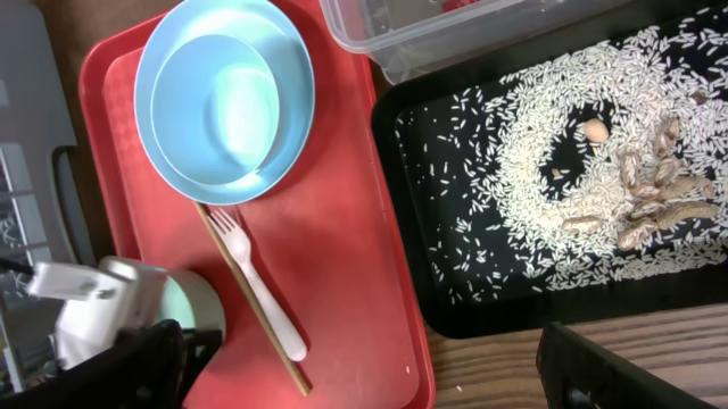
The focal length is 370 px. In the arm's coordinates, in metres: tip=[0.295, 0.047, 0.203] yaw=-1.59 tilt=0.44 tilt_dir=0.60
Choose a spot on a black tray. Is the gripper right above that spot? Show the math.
Black tray: pixel (691, 289)
Spot straight below the gripper: (430, 228)
Error right in the image ≈ 0.171 m
Error up in the image ≈ -0.031 m
Image right, in the arm's axes = (cos(yaw), sin(yaw)) = (cos(-1.59), sin(-1.59)) = (-0.019, -1.000)
Image up, in the arm's axes = (-sin(yaw), cos(yaw)) = (1.000, -0.019)
Move = error right · image right + error up · image up = 0.171 · (-0.019, -1.000) + (-0.031) · (1.000, -0.019) = (-0.034, -0.170) m
Target = tip + move = (0.295, 0.047) + (-0.034, -0.170) = (0.261, -0.123) m
Distance to move = √((-0.034)² + (-0.170)²) = 0.173 m
Lined up (within 0.02 m)? 0.173 ≥ 0.02, so no
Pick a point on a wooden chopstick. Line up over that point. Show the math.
Wooden chopstick: pixel (233, 266)
Spot straight below the gripper: (430, 228)
Error right in the image ≈ -0.183 m
Error up in the image ≈ -0.045 m
Image right, in the arm's axes = (cos(yaw), sin(yaw)) = (cos(-1.59), sin(-1.59)) = (-0.019, -1.000)
Image up, in the arm's axes = (-sin(yaw), cos(yaw)) = (1.000, -0.019)
Move = error right · image right + error up · image up = -0.183 · (-0.019, -1.000) + (-0.045) · (1.000, -0.019) = (-0.042, 0.184) m
Target = tip + move = (0.295, 0.047) + (-0.042, 0.184) = (0.253, 0.231) m
Distance to move = √((-0.042)² + 0.184²) = 0.189 m
Lined up before moving (within 0.02 m)? 0.189 ≥ 0.02, so no
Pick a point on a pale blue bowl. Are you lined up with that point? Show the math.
Pale blue bowl: pixel (248, 21)
Spot straight below the gripper: (430, 228)
Error right in the image ≈ -0.154 m
Error up in the image ≈ 0.174 m
Image right, in the arm's axes = (cos(yaw), sin(yaw)) = (cos(-1.59), sin(-1.59)) = (-0.019, -1.000)
Image up, in the arm's axes = (-sin(yaw), cos(yaw)) = (1.000, -0.019)
Move = error right · image right + error up · image up = -0.154 · (-0.019, -1.000) + 0.174 · (1.000, -0.019) = (0.177, 0.151) m
Target = tip + move = (0.295, 0.047) + (0.177, 0.151) = (0.472, 0.198) m
Distance to move = √(0.177² + 0.151²) = 0.233 m
Lined up (within 0.02 m)? 0.233 ≥ 0.02, so no
